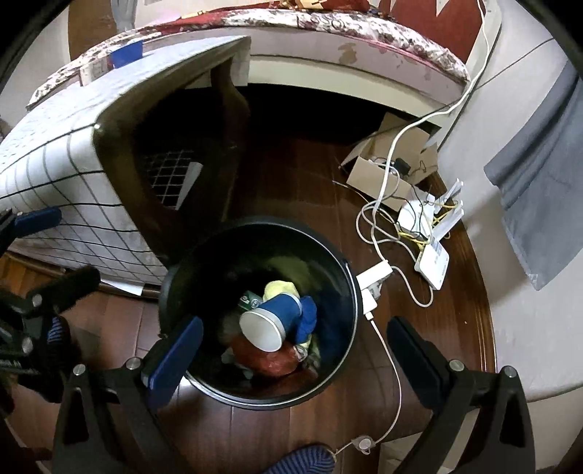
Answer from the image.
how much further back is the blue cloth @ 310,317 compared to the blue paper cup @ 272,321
approximately 7.1 cm

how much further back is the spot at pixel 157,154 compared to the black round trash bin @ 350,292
approximately 31.1 cm

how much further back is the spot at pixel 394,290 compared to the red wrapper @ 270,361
approximately 22.1 cm

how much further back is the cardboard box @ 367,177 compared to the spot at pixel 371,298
approximately 17.8 cm

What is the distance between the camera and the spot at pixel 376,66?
approximately 46.1 cm

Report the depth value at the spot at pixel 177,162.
approximately 56.6 cm

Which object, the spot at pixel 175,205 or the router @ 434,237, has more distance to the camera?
the router @ 434,237

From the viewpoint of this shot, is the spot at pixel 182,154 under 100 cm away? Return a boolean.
true

